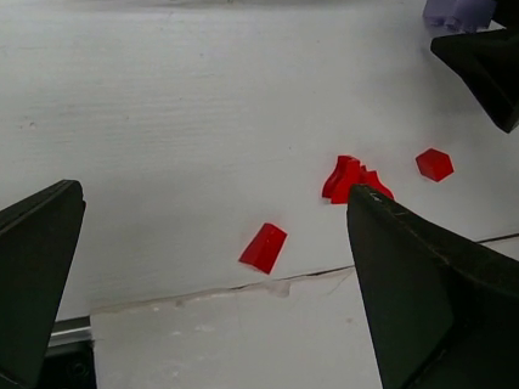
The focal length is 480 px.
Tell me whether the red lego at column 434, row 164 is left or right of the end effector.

Right, as far as I can tell.

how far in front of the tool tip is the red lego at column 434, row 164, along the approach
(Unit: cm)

Estimated 12.7 centimeters.

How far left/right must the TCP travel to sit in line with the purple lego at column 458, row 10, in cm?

15.6 centimeters to the right, approximately.

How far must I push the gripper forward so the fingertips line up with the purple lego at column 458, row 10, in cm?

Still 18.4 centimeters.

